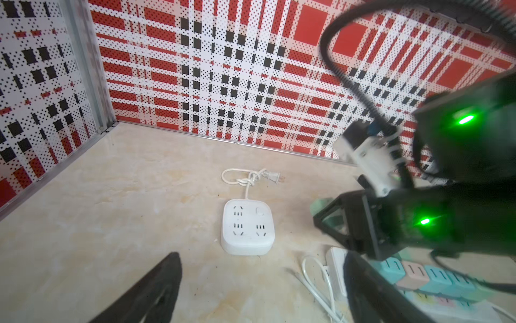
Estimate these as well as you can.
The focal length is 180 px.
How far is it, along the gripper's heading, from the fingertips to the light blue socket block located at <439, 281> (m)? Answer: Moving straight along its axis, the tool tip reaches the level of the light blue socket block located at <439, 281> after 0.11 m.
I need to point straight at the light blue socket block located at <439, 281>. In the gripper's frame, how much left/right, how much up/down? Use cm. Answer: Aligning the claw with the light blue socket block located at <439, 281> in the tool frame takes 29 cm to the right and 21 cm down.
